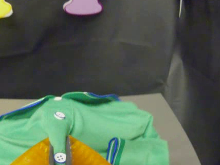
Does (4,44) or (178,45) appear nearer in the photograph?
(4,44)

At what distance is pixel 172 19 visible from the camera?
24.53 inches

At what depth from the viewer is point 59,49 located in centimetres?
59.8

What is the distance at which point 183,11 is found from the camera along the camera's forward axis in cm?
55.3

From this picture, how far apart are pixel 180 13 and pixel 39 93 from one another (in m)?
0.719

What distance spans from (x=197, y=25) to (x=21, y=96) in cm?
80.2

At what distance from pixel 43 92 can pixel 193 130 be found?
27.41 inches

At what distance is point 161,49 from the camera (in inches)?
27.41

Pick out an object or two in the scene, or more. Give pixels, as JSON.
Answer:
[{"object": "green shirt", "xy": [88, 127]}]

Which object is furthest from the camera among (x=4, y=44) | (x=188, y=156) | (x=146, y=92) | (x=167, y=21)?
(x=146, y=92)

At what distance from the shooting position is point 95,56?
2.141 ft

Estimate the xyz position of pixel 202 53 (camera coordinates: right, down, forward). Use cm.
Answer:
(35.5, -11.1, 53.2)

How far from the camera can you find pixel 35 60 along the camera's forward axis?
0.593 metres

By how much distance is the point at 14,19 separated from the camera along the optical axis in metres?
0.469

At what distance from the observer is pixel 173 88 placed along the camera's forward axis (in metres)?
0.731

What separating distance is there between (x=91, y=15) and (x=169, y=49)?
383mm

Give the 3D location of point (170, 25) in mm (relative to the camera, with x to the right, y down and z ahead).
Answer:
(279, -264, 642)

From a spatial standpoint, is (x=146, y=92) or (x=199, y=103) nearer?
(x=199, y=103)
